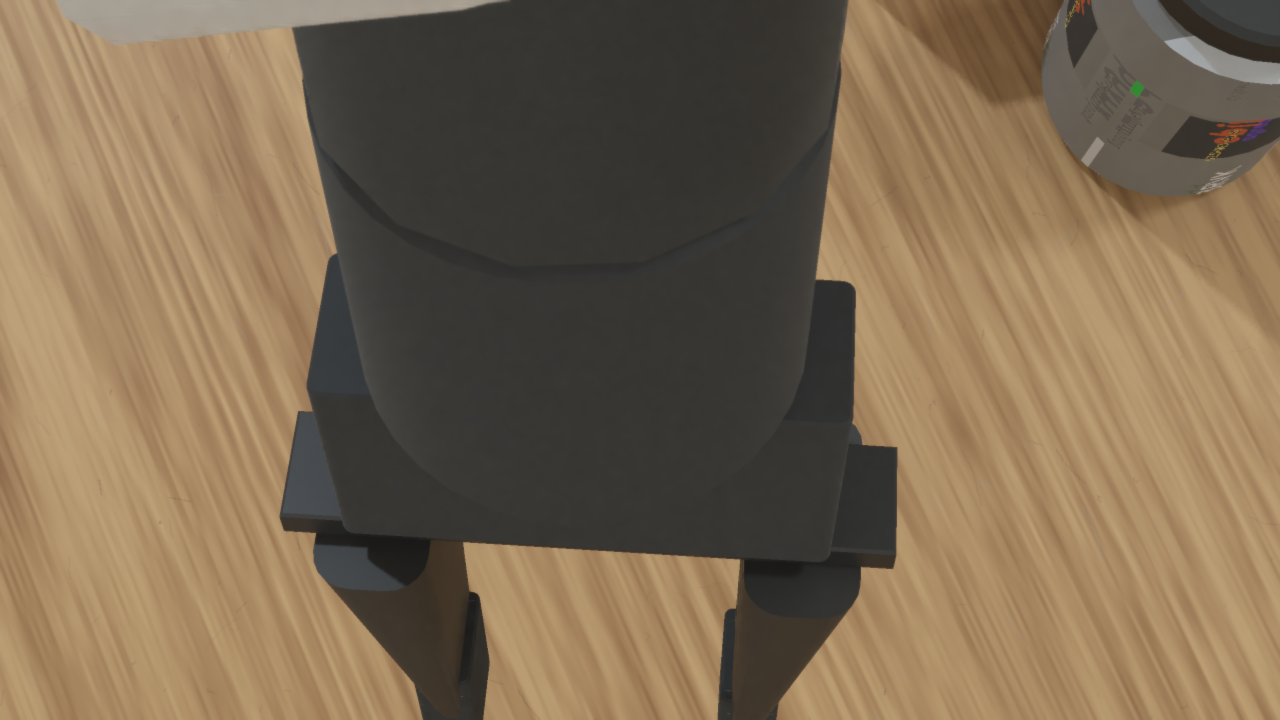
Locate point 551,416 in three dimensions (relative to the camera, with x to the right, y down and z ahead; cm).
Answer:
(-1.1, 0.7, 25.5)

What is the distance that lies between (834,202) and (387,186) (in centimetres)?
41.4

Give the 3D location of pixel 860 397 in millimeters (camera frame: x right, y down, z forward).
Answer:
(64, 11, 618)

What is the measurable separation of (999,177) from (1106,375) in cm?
6.7

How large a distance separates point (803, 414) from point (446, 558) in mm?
90

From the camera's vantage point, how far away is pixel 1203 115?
0.551 m

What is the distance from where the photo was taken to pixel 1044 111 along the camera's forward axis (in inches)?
24.98

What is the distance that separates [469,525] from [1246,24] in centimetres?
26.8

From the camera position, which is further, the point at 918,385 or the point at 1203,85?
the point at 918,385

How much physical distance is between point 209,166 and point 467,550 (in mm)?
139

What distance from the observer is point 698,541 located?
32.4 centimetres

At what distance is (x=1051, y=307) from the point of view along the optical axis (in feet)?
2.044

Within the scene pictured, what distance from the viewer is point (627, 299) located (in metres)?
0.234

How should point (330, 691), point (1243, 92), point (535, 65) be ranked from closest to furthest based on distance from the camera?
point (535, 65) < point (1243, 92) < point (330, 691)

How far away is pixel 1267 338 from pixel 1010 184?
87mm

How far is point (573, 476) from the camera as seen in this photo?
0.881 feet

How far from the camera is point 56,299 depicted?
625 millimetres

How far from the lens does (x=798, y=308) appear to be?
266 mm

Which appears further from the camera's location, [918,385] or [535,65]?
[918,385]

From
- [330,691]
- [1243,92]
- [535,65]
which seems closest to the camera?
[535,65]

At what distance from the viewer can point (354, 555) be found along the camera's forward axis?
336 millimetres

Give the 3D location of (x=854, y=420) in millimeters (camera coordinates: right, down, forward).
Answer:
(62, 18, 617)
